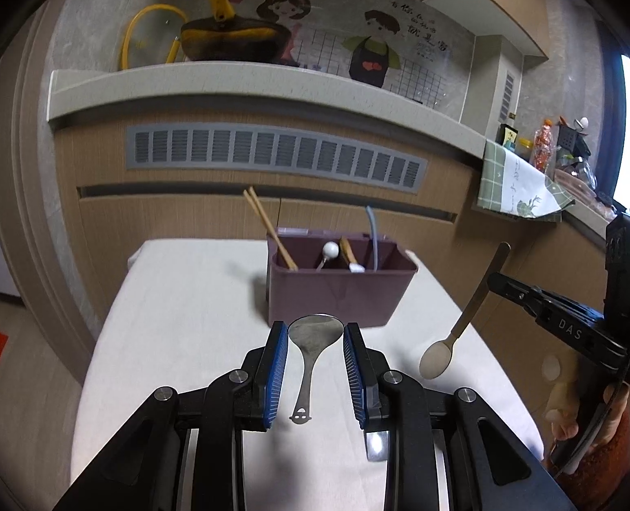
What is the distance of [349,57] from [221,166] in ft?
2.583

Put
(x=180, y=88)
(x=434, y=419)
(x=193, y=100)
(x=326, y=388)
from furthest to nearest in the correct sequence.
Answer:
(x=193, y=100) > (x=180, y=88) > (x=326, y=388) > (x=434, y=419)

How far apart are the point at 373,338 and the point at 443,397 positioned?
27.4 cm

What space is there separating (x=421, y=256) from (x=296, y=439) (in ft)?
1.766

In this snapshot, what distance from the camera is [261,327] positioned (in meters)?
0.313

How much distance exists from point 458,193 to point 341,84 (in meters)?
0.384

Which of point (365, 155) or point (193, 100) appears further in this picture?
point (365, 155)

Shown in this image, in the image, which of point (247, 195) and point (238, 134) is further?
point (238, 134)

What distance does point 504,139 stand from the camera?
2.580ft

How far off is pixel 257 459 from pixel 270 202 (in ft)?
1.332

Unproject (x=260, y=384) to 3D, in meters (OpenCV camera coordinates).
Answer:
(-0.018, 0.042, 0.073)

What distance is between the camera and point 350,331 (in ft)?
0.370

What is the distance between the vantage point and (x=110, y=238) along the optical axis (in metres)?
0.397

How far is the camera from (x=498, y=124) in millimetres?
816

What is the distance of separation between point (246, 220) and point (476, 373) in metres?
0.481

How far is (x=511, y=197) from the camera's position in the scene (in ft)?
1.664

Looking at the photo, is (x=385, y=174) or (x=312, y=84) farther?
(x=385, y=174)

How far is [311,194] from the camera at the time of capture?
18.60 inches

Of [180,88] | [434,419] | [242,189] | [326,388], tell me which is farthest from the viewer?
[242,189]

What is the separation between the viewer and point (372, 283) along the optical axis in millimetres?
292

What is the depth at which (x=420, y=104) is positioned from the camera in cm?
38.0

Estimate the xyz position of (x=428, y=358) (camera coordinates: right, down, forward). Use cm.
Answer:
(12.9, 11.5, 24.6)

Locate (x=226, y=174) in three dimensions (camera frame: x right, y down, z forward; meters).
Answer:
(-0.154, -0.143, 0.405)
